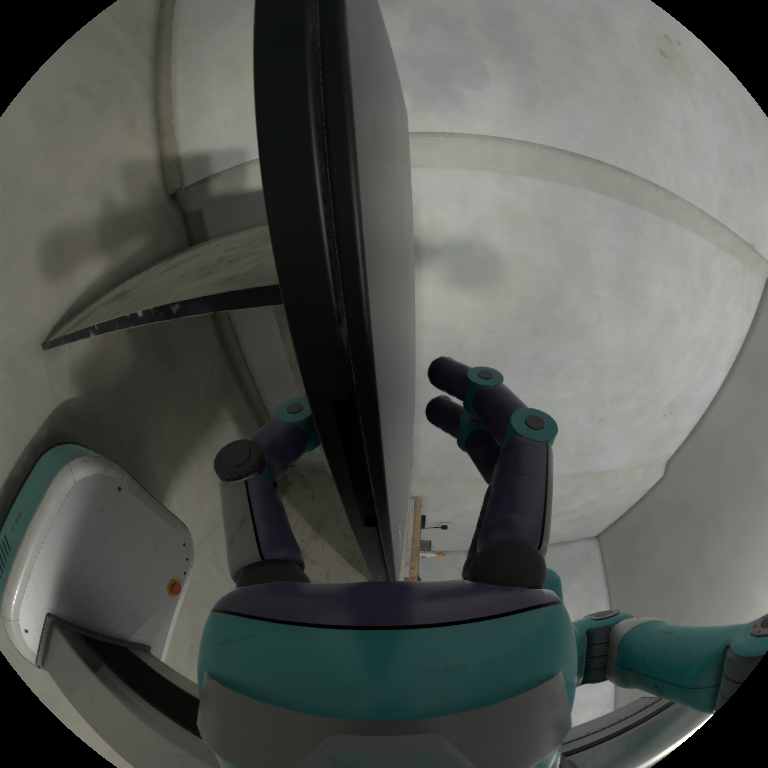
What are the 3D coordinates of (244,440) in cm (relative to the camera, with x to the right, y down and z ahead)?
(-4.5, 1.8, 8.3)

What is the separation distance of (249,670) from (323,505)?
1388 millimetres

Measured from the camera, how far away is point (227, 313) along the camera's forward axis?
904 millimetres

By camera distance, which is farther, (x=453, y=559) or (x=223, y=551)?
(x=453, y=559)

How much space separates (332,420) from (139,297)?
14.51 inches

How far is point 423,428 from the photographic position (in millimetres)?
1181

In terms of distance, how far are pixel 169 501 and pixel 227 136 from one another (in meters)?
1.103

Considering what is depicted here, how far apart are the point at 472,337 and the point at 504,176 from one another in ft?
1.676

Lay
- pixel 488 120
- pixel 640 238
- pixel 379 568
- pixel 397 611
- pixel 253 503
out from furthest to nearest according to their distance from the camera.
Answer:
pixel 640 238
pixel 488 120
pixel 379 568
pixel 253 503
pixel 397 611

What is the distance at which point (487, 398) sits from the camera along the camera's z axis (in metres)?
0.086

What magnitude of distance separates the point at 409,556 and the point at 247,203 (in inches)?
62.37

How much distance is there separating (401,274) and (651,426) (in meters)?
1.732

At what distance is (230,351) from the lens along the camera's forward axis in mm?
1017

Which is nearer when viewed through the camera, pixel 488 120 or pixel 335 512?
pixel 488 120

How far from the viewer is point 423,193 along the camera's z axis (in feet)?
2.014

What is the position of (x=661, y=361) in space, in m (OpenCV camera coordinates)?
(1.194, -0.097, 0.789)

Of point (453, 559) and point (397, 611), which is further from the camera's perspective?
point (453, 559)

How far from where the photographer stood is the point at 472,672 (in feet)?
0.067

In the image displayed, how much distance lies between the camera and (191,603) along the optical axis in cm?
63.5

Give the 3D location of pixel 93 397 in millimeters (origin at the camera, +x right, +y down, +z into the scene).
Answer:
(-717, 33, 429)

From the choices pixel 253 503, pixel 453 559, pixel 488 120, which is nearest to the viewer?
pixel 253 503

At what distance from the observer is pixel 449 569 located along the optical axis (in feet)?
6.427

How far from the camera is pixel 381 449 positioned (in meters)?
0.074
